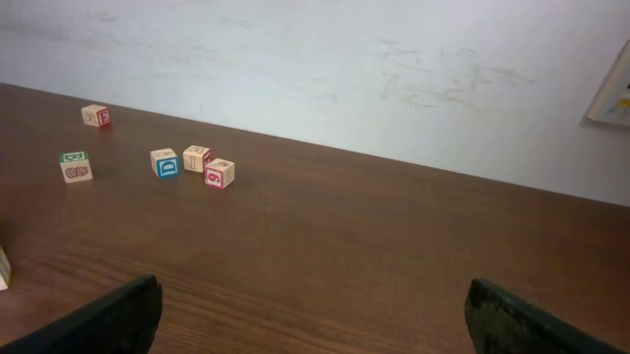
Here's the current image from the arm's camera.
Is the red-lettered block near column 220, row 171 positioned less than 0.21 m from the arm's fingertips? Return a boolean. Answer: False
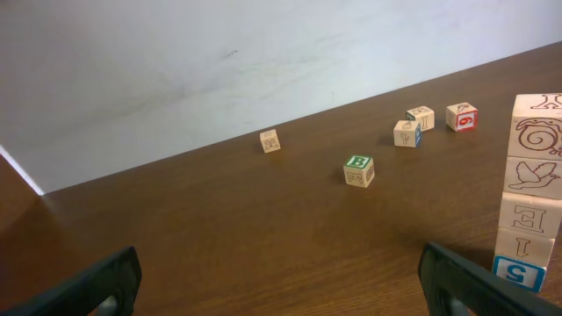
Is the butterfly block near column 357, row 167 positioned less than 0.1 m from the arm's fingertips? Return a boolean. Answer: False
